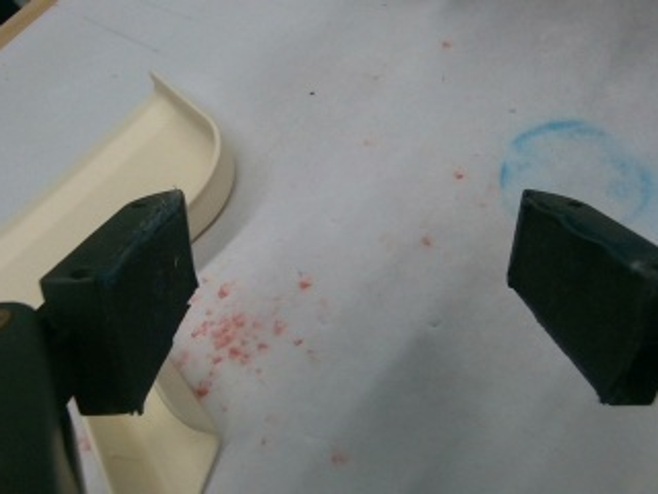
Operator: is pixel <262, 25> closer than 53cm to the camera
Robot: yes
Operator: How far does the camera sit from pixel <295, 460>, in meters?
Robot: ~0.134m
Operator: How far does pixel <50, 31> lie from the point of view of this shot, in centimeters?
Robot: ~32.4cm
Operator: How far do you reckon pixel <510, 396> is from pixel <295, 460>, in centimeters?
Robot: ~6.6cm
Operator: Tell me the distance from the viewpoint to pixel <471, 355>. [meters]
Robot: ~0.134m
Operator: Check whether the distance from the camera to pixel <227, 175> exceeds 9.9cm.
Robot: yes
